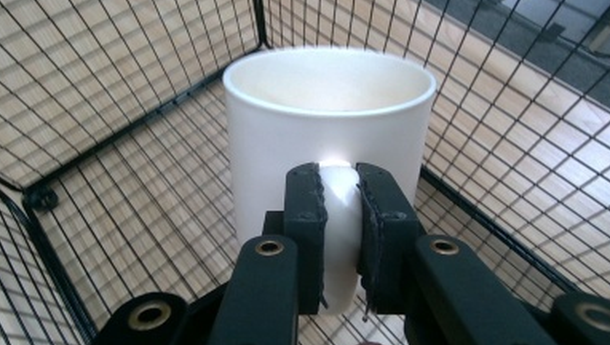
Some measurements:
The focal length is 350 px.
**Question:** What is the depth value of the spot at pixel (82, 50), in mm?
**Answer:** ~203 millimetres

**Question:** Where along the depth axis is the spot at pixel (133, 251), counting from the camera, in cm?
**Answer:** ~20.3 centimetres

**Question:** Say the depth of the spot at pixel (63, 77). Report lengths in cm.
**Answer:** ~20.4 centimetres

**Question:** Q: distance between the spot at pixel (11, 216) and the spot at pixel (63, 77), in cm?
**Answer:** ~9.4 centimetres

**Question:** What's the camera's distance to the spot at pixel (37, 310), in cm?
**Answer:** ~19.0 centimetres

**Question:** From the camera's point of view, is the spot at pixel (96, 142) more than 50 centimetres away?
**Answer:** no

